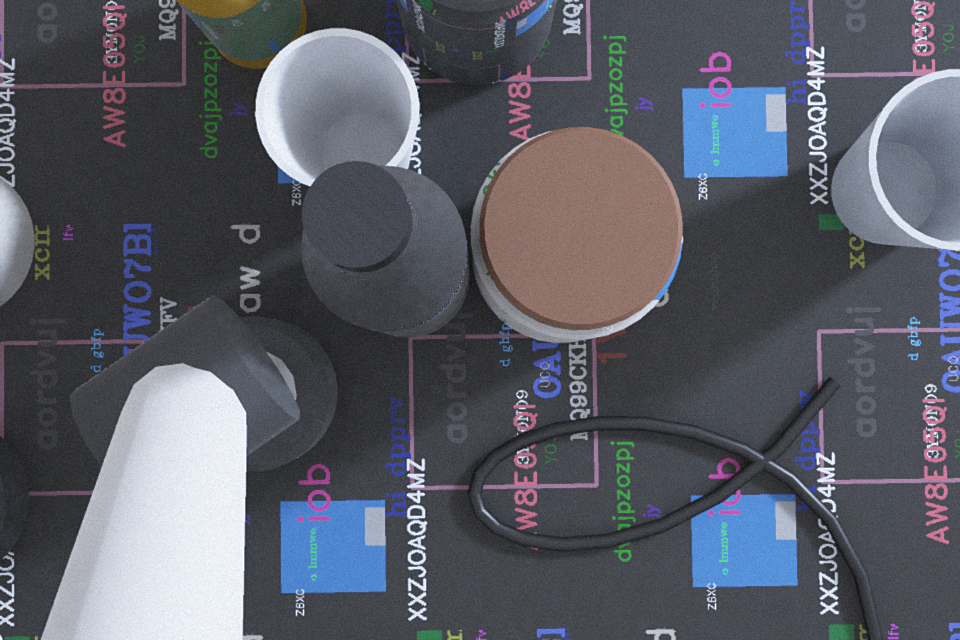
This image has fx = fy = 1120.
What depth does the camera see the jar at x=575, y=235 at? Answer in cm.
42.6 cm
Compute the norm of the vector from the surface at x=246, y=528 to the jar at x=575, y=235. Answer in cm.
23.0 cm
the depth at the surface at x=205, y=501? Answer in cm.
27.4 cm
